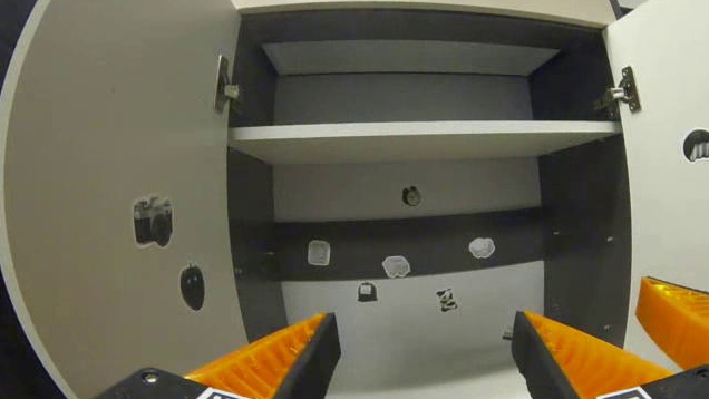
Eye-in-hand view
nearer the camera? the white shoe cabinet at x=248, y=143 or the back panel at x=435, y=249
white shoe cabinet
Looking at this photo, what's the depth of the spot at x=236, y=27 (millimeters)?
338
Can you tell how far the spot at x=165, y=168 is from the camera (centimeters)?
22.6
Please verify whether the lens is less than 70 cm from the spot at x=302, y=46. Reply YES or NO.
YES
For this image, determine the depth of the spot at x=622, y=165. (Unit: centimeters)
34.4
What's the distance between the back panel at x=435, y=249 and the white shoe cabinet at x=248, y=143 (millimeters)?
372
